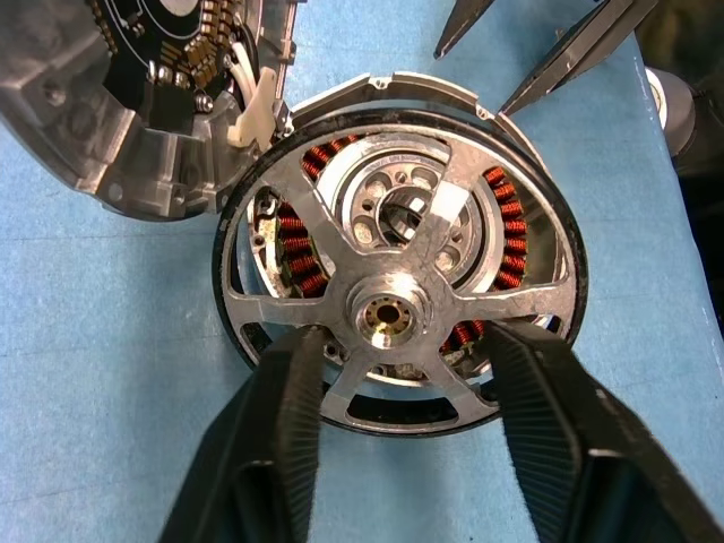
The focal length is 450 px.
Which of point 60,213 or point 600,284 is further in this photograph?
point 600,284

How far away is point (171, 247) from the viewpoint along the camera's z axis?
0.448 ft

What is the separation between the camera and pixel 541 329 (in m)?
0.090

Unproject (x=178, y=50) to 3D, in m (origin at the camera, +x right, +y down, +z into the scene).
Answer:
(-0.036, -0.045, 0.084)

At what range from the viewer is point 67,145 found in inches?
2.46

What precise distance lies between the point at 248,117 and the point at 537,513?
0.317 feet

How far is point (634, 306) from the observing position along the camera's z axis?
0.182m

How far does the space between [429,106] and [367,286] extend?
4.1 centimetres

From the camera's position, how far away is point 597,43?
154mm

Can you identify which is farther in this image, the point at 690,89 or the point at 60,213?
the point at 690,89

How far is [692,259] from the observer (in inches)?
7.71

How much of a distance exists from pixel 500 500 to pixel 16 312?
0.526 ft

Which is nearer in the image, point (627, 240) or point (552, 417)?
point (552, 417)

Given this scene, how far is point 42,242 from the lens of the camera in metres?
0.127

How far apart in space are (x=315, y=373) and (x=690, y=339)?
0.574 ft

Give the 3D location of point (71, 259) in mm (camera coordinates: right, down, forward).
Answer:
(-86, -6, 128)

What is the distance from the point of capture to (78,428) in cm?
12.1

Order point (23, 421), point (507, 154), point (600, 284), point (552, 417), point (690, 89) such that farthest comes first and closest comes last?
1. point (690, 89)
2. point (600, 284)
3. point (23, 421)
4. point (507, 154)
5. point (552, 417)

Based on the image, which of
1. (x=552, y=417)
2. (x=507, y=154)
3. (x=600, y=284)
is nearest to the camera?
(x=552, y=417)

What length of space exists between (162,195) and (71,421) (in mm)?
78

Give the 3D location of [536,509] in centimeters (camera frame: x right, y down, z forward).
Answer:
(2.9, 3.8, 7.4)

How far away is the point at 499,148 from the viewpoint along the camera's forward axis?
0.093 meters

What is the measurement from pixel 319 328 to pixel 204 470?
49 millimetres
